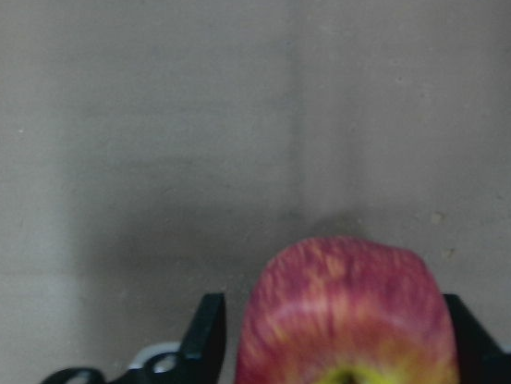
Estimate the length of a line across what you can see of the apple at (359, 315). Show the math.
Physical size ≈ 5.3 cm
Edges: (244, 315), (449, 315)
Size in pixels = 449 - 244 = 205 px
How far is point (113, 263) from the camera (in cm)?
16.4
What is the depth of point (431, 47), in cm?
14.8
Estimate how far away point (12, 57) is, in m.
0.158
